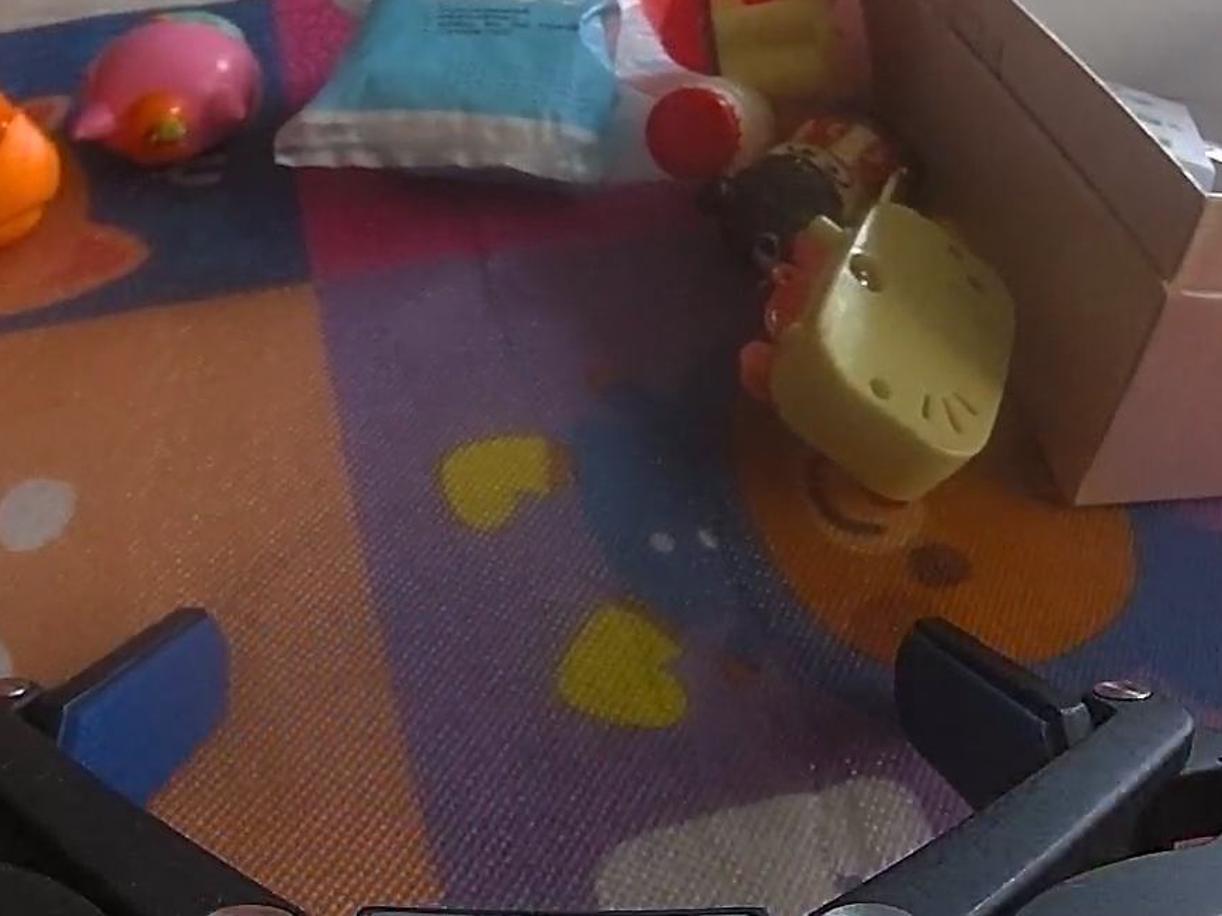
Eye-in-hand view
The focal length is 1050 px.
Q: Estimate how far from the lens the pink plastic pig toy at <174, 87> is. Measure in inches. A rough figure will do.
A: 10 inches
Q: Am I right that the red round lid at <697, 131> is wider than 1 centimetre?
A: yes
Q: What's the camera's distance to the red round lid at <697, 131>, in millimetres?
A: 234 millimetres
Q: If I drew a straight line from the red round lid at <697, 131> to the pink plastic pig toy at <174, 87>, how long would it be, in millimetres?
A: 131 millimetres
